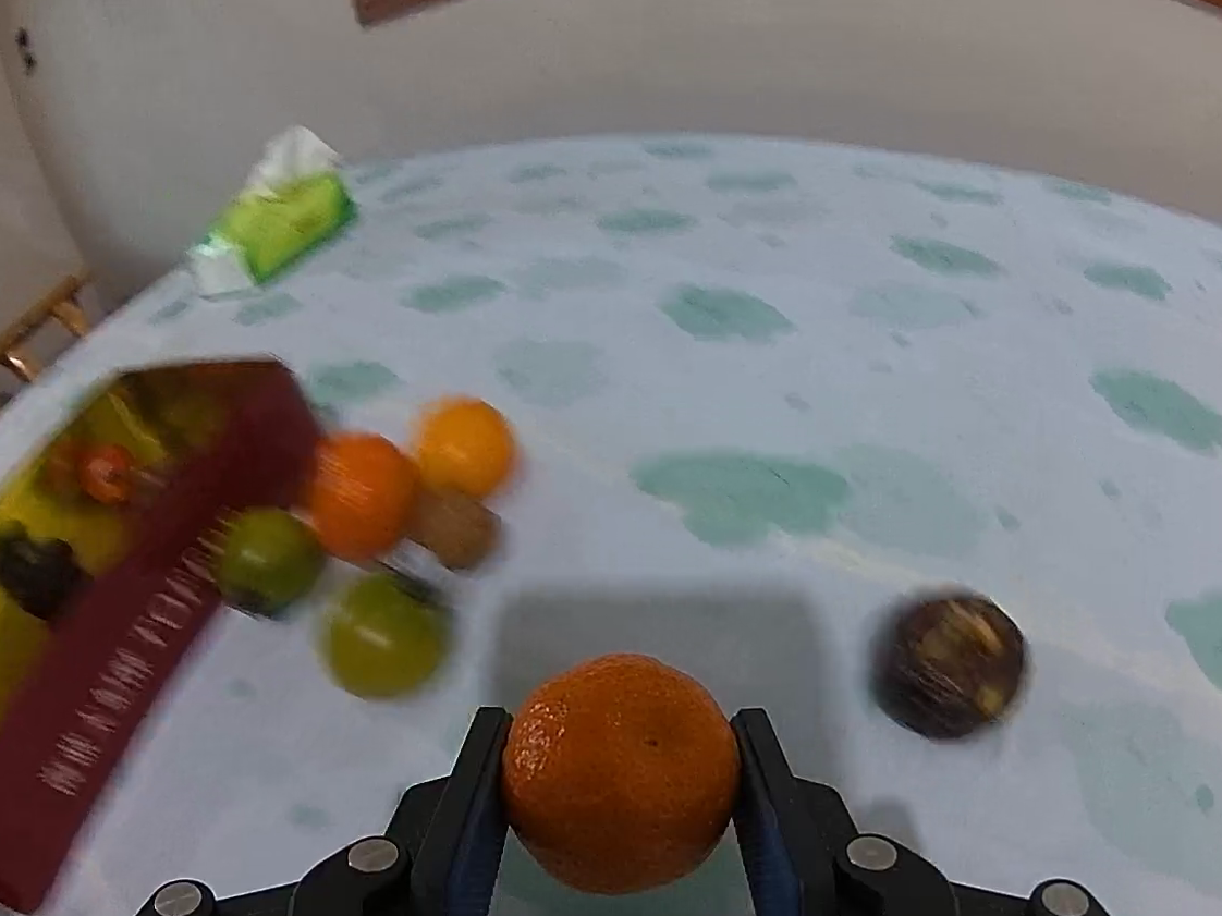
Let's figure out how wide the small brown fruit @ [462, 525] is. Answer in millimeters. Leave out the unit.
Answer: 28
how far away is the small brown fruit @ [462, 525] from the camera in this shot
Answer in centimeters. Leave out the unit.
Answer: 19.6
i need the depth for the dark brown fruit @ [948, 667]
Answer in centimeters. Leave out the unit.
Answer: 13.6
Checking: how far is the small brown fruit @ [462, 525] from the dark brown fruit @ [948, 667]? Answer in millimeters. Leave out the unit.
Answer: 139
